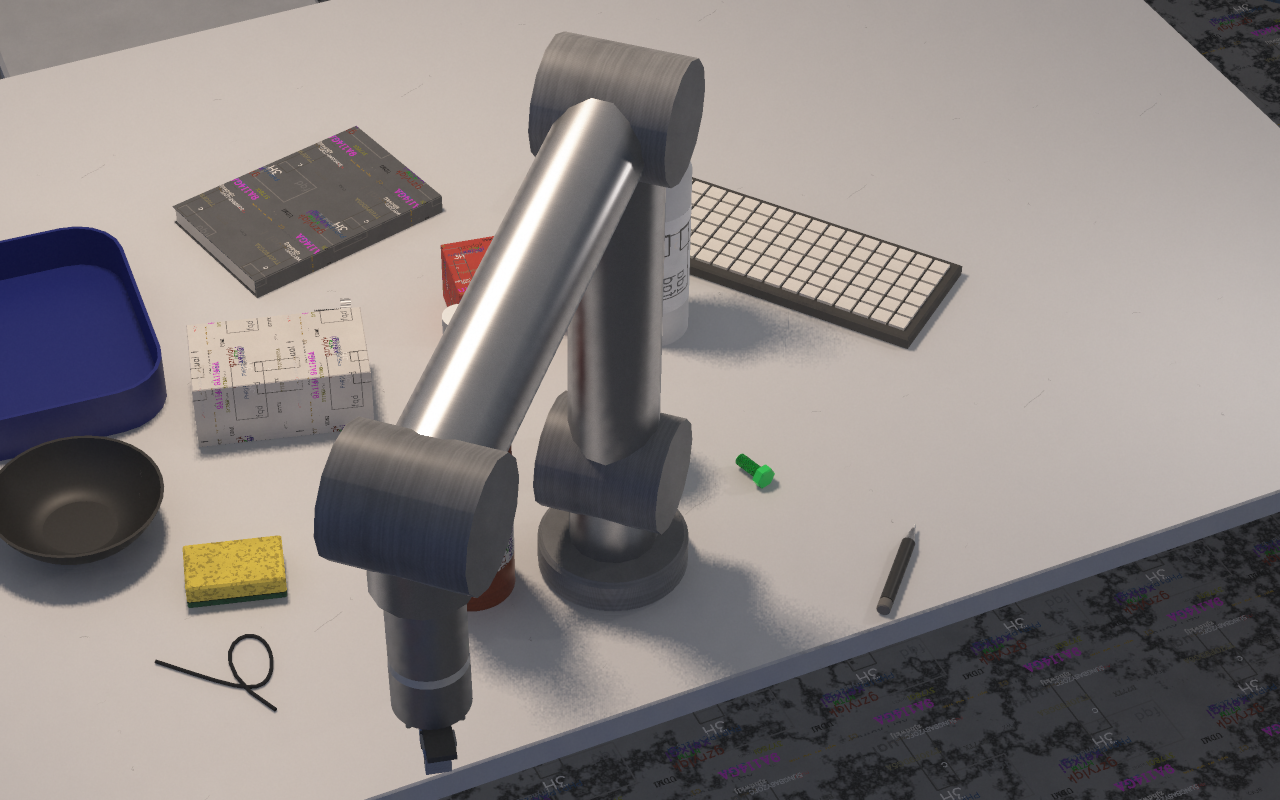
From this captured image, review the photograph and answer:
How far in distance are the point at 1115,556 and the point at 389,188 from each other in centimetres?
83.5

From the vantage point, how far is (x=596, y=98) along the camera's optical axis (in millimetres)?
2078

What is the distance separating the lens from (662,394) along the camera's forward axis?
2.606 m

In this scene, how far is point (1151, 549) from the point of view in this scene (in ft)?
8.155

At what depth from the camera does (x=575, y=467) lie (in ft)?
7.609

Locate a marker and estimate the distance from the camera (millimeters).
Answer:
(896, 573), 2414 millimeters

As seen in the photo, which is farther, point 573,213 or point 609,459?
point 609,459

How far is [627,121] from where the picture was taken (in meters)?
2.071

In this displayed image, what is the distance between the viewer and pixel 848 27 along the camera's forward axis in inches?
120.76

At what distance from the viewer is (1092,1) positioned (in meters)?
3.111

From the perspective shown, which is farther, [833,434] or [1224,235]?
[1224,235]

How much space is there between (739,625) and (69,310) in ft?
2.492

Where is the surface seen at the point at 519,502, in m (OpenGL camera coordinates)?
(-0.108, -0.092, -2.494)

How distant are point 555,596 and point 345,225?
0.540m

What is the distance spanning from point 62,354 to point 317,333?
263mm

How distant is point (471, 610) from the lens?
239.1cm

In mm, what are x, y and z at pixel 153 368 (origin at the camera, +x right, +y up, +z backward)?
(-448, 29, -2553)

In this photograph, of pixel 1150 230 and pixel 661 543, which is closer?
pixel 661 543

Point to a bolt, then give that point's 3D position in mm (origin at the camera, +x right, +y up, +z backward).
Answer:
(756, 470), at (105, -64, -2503)
